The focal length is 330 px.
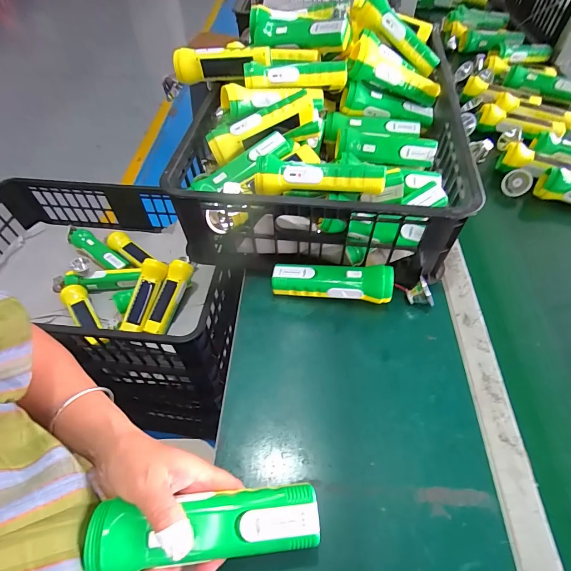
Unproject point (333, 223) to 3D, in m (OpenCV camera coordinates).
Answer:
(0.061, -0.078, 0.438)

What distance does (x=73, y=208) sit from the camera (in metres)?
0.88

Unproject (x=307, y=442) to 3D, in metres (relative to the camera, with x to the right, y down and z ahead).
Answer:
(0.024, 0.177, 0.362)

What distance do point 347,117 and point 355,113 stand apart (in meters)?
0.02

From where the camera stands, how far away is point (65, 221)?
0.92 meters

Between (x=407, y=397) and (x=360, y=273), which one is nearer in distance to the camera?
(x=407, y=397)

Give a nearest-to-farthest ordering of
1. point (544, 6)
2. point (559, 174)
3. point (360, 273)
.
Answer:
point (360, 273) → point (559, 174) → point (544, 6)

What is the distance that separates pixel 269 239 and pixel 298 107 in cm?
20.2

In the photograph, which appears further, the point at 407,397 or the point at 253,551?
the point at 407,397

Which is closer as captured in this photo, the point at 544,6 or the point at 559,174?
the point at 559,174

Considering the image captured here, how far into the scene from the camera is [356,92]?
1.992ft

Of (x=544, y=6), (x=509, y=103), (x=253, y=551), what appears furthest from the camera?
(x=544, y=6)

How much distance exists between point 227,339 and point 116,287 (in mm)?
281

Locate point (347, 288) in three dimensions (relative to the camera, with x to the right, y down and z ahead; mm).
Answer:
(84, 5, 455)

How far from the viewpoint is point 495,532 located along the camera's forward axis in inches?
12.04

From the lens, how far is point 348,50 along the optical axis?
61.7cm

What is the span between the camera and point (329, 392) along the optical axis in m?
0.39

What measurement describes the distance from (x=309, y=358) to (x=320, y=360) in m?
0.01

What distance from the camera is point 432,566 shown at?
0.959ft

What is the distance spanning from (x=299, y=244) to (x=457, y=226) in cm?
19.8

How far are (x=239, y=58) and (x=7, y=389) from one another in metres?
0.58

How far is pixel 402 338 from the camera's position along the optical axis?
1.451ft

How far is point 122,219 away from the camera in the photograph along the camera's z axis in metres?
0.88
